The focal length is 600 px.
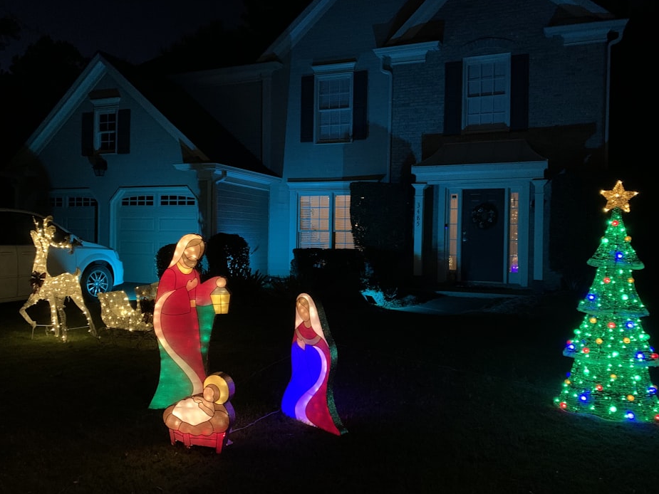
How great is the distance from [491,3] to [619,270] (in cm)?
948

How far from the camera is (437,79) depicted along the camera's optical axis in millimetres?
13488

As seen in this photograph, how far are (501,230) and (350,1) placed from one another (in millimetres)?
6704

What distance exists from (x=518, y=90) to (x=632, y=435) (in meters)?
9.55

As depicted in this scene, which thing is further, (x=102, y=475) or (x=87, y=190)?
(x=87, y=190)

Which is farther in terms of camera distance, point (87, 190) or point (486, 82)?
point (87, 190)

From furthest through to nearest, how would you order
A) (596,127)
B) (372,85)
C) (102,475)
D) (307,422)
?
(372,85) > (596,127) > (307,422) > (102,475)

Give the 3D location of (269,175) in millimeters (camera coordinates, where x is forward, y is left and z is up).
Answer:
(15152, 1506, 1802)

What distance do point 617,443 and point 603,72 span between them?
9.69 meters

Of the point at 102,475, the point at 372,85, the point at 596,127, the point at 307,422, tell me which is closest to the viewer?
the point at 102,475

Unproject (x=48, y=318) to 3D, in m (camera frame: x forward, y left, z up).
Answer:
(9.83, 4.58, -1.17)

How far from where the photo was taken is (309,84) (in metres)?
15.1

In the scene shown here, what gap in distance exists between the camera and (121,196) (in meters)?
15.3

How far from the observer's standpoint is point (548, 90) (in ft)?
41.2

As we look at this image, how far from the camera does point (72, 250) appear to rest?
316 inches

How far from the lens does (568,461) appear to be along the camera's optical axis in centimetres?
418

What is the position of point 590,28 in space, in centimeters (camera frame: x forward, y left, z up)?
(1197, -524, 439)

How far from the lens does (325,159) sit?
1493cm

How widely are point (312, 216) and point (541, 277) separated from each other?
5856mm

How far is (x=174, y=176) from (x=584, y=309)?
1119 cm

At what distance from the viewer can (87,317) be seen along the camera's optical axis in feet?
26.1

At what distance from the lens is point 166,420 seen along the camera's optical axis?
4.41 m

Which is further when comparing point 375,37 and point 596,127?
point 375,37
